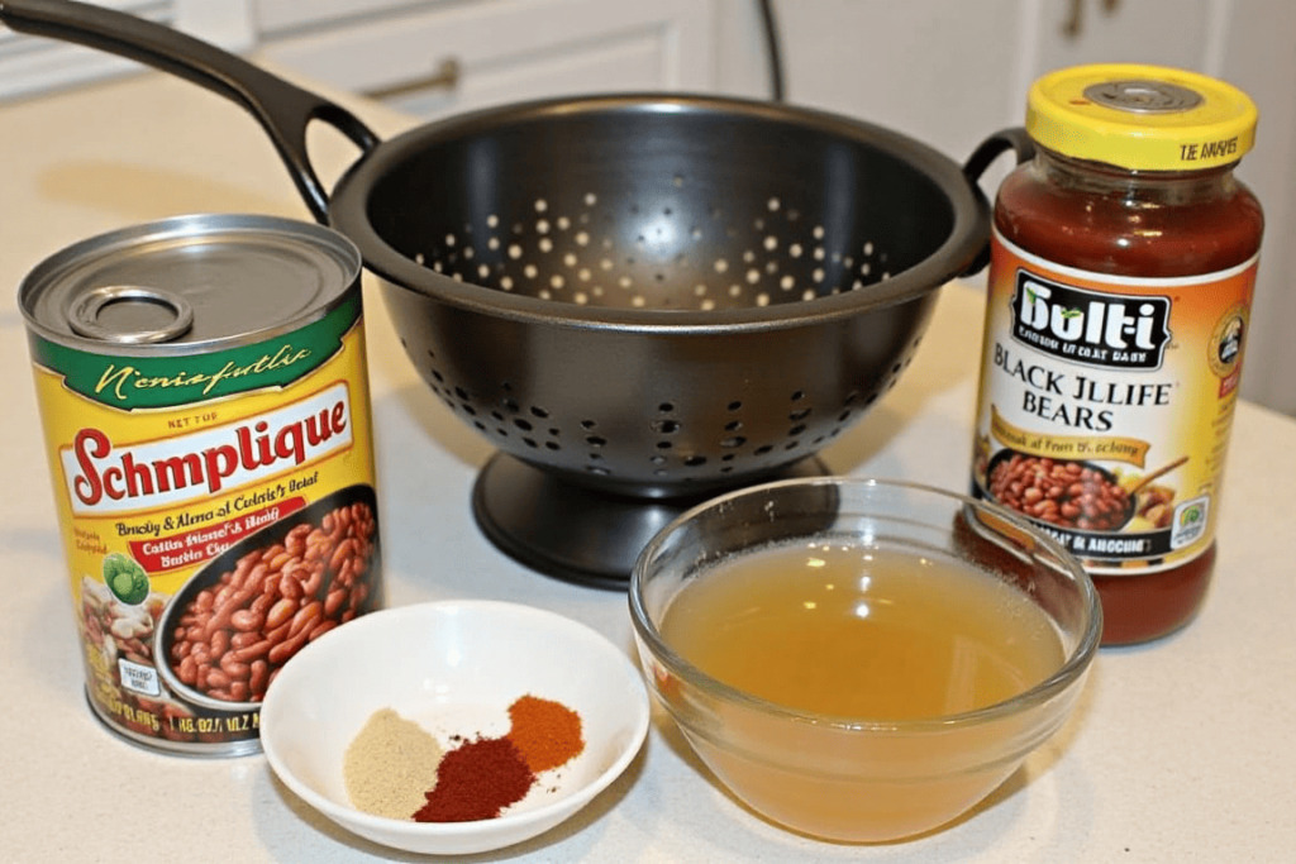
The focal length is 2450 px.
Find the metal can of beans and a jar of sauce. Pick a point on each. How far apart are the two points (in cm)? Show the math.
Metal can of beans: pixel (205, 463), depth: about 60.1 cm
Jar of sauce: pixel (1120, 329), depth: about 63.9 cm
Gap in the image plane: about 23.4 cm
Depth gap = 63.9 - 60.1 = 3.8 cm
Distance = sqrt(gap in the image plane^2 + depth gap^2) = sqrt(23.4^2 + 3.8^2) = 23.7 cm
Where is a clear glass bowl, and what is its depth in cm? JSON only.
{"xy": [863, 750], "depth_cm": 58.0}
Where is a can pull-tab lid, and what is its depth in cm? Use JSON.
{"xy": [130, 315], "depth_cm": 61.8}
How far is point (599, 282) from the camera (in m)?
0.83
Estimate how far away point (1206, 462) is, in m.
0.66
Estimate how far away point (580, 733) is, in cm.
64.0
